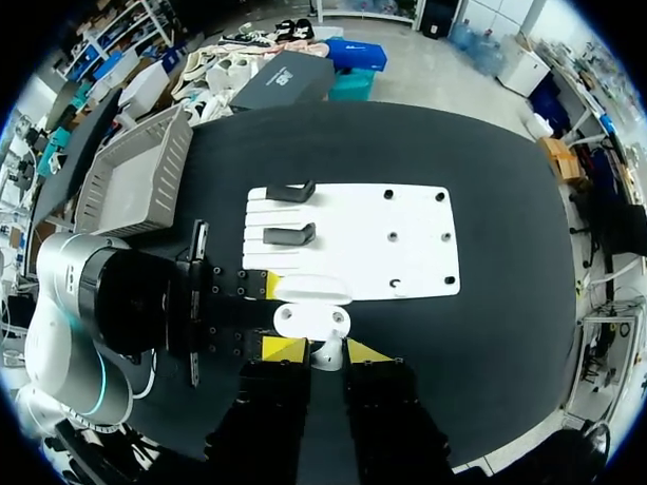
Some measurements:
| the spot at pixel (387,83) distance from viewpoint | 134 centimeters |
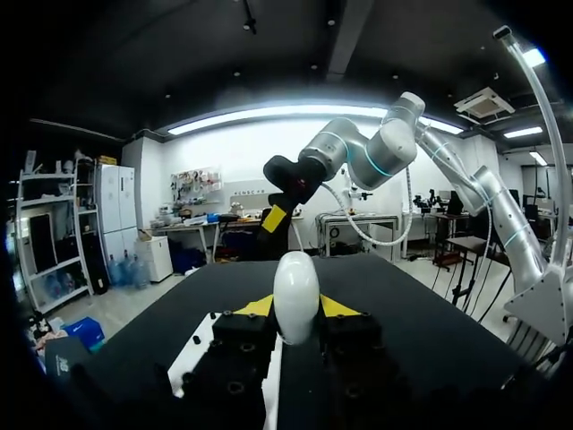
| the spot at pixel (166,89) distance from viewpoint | 207 centimeters |
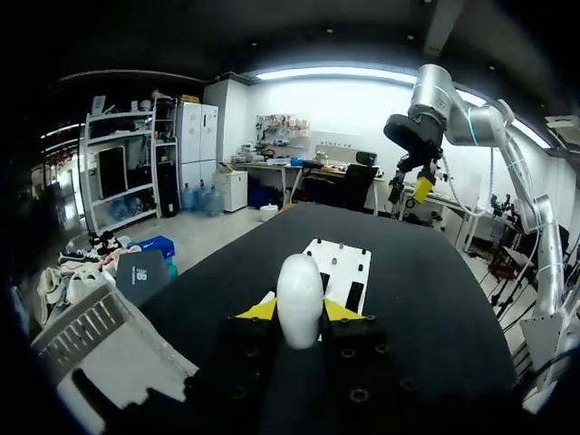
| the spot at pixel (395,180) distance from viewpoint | 35 centimeters |
